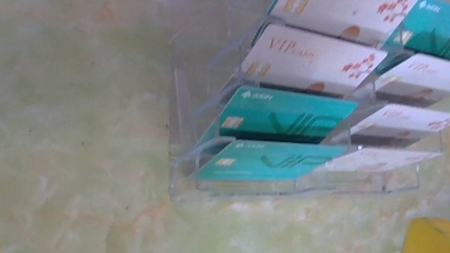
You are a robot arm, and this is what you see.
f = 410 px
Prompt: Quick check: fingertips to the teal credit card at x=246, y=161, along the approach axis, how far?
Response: About 11.9 cm, forward only.

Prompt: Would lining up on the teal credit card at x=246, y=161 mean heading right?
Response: Yes.

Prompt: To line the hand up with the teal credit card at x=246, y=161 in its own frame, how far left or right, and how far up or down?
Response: The gripper should go 2.7 cm to the right and 8.4 cm down.

